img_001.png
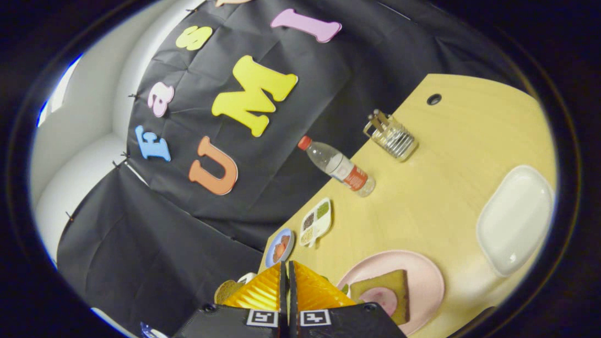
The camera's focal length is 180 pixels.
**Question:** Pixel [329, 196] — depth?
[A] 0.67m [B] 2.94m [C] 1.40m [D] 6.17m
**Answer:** [A]

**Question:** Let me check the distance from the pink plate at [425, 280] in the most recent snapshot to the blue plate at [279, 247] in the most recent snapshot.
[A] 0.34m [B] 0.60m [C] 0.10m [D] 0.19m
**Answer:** [B]

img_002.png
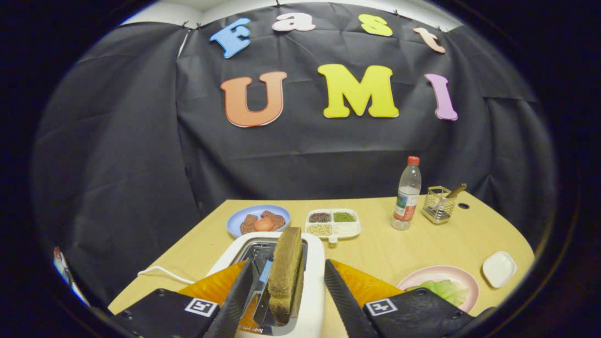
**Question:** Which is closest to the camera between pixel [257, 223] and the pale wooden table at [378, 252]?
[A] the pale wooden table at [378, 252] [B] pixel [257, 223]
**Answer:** [A]

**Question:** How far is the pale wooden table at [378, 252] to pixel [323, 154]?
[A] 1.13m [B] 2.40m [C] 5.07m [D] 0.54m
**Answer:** [D]

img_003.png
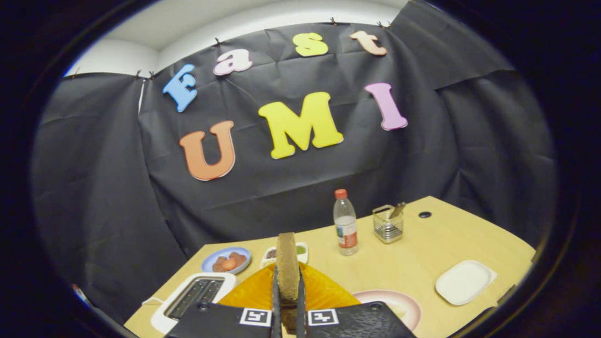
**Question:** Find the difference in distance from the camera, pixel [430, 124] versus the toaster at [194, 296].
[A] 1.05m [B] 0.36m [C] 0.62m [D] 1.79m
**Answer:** [C]

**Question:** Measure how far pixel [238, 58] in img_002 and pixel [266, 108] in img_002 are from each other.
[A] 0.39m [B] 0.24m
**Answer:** [A]

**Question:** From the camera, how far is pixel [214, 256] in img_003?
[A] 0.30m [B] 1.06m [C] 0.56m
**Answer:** [C]

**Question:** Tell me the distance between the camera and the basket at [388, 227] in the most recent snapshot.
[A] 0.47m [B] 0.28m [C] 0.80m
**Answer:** [A]

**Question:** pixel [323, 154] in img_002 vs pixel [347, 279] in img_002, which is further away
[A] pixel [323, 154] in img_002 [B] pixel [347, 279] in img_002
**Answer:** [A]

